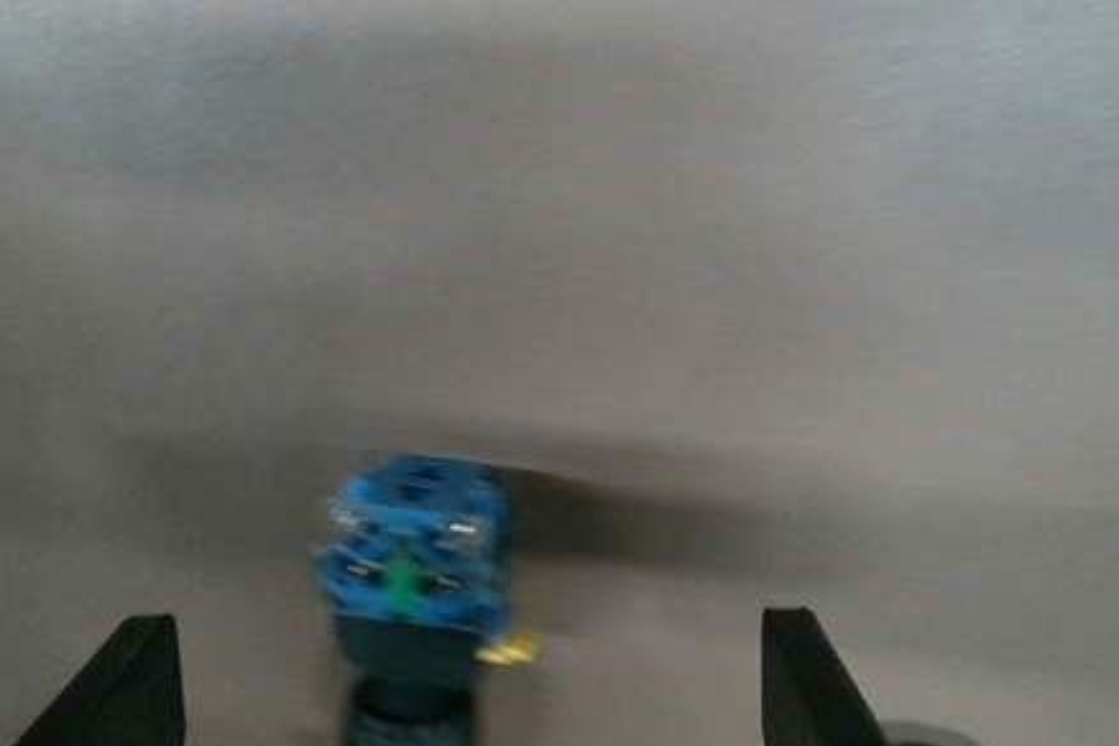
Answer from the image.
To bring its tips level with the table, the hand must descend 5 cm.
